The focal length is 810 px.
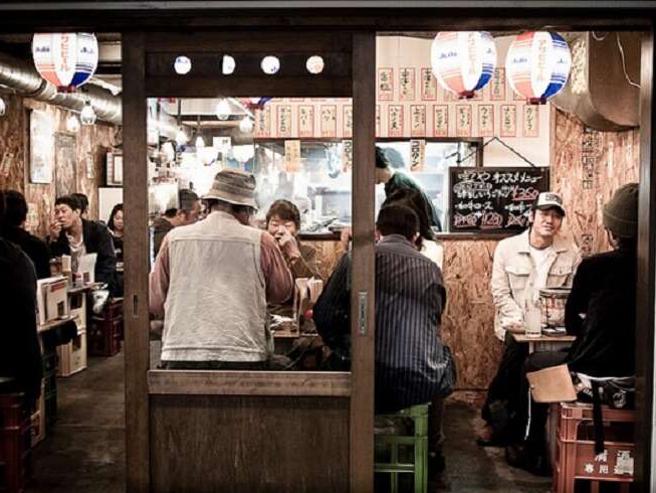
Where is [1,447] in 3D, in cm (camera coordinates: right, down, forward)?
(-234, 144, 582)

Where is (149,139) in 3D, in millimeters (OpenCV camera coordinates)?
(-1020, -610, 4631)

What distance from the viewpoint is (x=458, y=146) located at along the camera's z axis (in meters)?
9.22

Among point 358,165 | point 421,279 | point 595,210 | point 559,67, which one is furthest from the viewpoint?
point 595,210

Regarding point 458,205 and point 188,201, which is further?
point 458,205

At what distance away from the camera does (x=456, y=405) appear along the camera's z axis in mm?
8662

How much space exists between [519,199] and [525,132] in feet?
2.44

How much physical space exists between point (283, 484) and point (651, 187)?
2.64 m

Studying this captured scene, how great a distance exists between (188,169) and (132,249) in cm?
93

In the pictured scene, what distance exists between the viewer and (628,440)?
18.1 ft

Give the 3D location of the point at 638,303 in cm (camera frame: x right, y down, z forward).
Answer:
(167, 31, 437)

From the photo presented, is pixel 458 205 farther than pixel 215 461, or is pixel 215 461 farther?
pixel 458 205

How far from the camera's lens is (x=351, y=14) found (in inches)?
167

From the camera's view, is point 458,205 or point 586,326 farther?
point 458,205

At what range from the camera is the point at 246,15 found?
4270mm

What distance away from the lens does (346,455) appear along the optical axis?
4.71 metres

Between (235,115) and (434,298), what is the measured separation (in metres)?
2.73

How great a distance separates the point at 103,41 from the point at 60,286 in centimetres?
350

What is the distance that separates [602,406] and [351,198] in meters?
2.31

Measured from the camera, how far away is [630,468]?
17.9 feet

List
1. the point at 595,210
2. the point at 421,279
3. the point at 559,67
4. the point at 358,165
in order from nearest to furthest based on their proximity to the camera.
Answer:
1. the point at 358,165
2. the point at 421,279
3. the point at 559,67
4. the point at 595,210

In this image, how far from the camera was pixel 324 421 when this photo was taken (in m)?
4.71

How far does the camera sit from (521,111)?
892 cm
